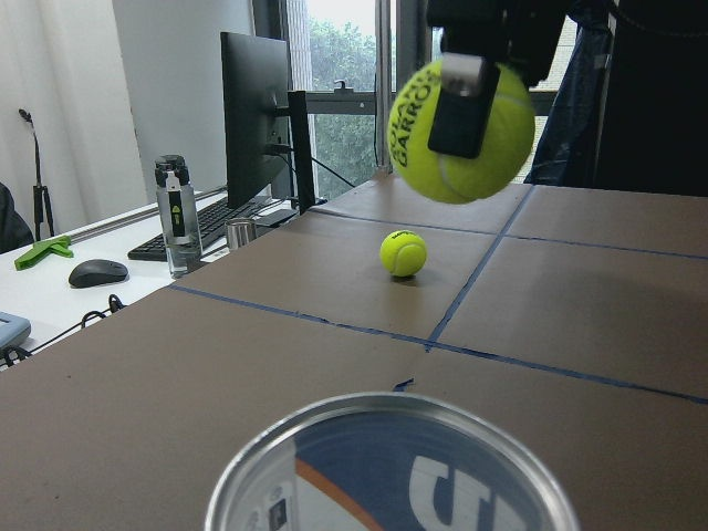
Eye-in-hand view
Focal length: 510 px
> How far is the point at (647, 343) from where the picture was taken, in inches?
Around 22.1 in
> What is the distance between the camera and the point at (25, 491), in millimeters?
Around 393 mm
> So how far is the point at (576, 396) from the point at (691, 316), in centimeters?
Around 24.5 cm
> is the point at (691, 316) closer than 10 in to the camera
No
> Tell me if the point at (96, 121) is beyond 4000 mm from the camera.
No
